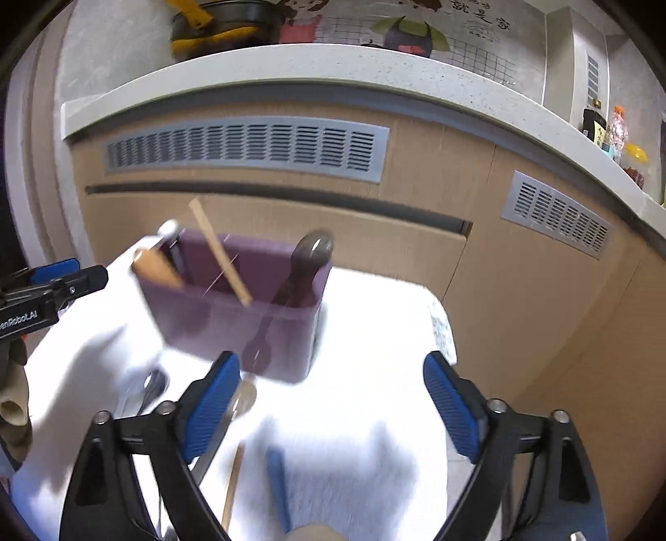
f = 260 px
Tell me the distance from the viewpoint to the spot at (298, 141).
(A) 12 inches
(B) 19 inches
A
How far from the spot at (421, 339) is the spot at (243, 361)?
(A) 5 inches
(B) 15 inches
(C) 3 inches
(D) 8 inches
D
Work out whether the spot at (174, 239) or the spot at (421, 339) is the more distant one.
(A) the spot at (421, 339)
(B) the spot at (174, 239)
A
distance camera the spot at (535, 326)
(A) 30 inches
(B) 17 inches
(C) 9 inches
B
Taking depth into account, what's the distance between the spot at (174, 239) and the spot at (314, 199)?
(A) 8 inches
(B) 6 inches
A
